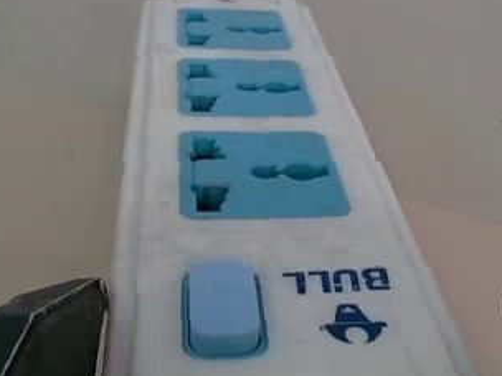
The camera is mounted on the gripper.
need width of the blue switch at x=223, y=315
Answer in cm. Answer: Maybe 1.3 centimetres.
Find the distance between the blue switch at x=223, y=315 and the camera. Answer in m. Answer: About 0.100 metres.
